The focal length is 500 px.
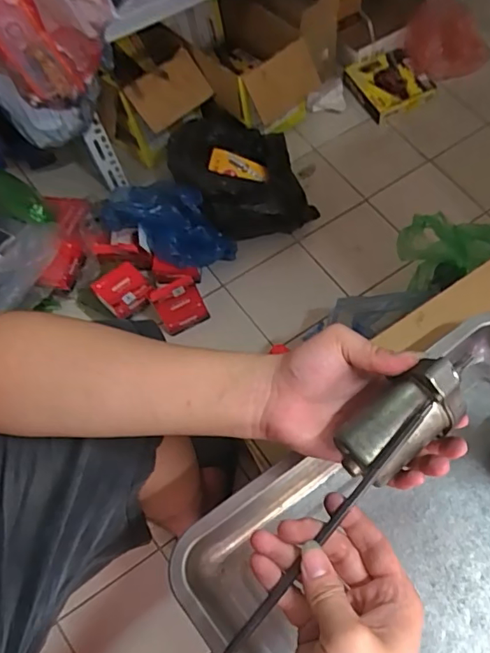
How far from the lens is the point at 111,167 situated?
1281 millimetres

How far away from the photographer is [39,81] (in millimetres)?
1039

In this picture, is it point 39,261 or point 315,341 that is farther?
point 39,261

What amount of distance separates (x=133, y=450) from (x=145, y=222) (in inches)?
28.51

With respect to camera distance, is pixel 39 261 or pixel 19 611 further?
pixel 39 261

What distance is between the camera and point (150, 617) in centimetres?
81.4

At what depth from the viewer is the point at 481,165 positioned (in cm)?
122.2

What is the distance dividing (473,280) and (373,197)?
72.4cm

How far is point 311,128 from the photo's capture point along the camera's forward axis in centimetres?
135.4

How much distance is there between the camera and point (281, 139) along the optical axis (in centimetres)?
124.3

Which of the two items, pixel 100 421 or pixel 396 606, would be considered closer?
pixel 396 606

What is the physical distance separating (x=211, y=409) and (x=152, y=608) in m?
0.629

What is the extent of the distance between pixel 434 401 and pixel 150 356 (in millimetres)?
208

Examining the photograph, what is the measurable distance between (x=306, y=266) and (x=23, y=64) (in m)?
0.573

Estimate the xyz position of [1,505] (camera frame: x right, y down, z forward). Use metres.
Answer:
(-0.188, 0.150, 0.424)

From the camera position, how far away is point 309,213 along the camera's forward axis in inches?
46.81

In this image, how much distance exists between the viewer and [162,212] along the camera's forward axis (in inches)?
44.39

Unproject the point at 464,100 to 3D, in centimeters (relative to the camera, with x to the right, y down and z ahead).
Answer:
(59.1, -56.3, 137.6)

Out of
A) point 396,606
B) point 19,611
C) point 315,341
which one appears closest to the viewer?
point 396,606

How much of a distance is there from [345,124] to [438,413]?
1.167 metres

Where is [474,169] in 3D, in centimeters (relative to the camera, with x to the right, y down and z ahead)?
(56.2, -35.9, 122.4)

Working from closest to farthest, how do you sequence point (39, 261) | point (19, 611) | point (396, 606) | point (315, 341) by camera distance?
point (396, 606) → point (315, 341) → point (19, 611) → point (39, 261)

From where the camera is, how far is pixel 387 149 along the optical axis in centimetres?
128.6
